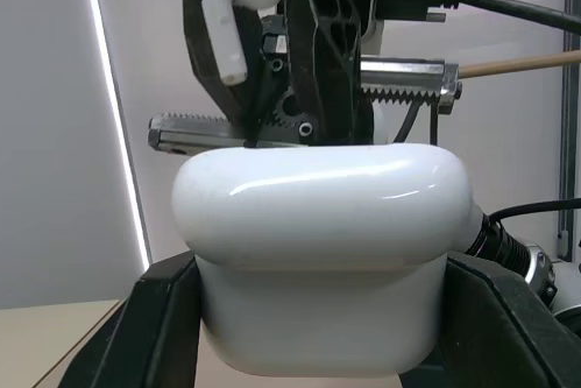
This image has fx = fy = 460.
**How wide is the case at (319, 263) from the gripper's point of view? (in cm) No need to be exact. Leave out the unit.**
5

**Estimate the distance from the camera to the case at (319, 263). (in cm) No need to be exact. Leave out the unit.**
8

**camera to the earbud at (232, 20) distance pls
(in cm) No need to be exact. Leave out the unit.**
12

